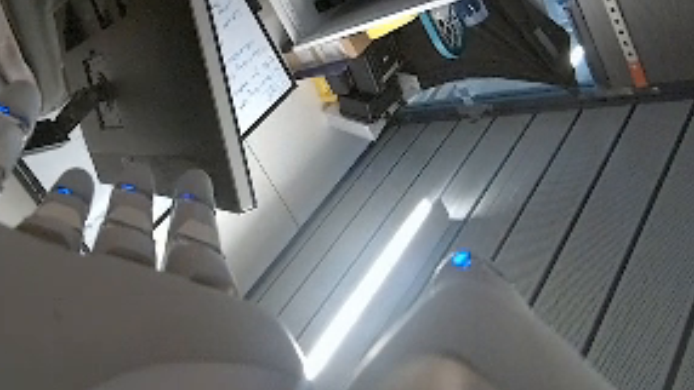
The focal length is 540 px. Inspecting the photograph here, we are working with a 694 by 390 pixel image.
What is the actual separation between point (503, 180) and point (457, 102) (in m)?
0.701

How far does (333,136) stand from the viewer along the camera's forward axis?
3015mm

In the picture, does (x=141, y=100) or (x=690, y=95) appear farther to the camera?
(x=690, y=95)

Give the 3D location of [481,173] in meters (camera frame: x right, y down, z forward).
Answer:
(0.556, -0.103, 2.541)

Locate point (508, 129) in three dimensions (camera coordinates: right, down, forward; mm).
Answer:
(713, -297, 2702)

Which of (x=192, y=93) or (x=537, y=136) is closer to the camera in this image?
(x=192, y=93)

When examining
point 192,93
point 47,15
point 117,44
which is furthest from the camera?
point 47,15

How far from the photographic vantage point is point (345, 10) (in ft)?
8.184

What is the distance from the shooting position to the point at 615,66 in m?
2.358

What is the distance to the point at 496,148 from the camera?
2.629m

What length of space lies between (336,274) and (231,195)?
71.28 inches

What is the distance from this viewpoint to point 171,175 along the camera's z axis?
2.583ft

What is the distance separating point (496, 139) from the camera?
268.6 centimetres

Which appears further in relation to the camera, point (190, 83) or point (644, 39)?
point (644, 39)

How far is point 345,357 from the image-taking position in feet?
6.556

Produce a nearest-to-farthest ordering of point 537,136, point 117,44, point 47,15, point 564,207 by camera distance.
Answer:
point 117,44 → point 47,15 → point 564,207 → point 537,136

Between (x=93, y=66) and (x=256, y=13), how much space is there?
1.516 meters

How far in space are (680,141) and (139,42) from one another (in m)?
2.022

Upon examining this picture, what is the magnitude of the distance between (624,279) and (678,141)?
619 mm

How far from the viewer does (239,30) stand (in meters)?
2.224

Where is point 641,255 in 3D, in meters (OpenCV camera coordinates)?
(0.847, 0.149, 1.882)

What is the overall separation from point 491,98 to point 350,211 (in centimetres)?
87.9

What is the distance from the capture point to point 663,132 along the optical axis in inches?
88.08
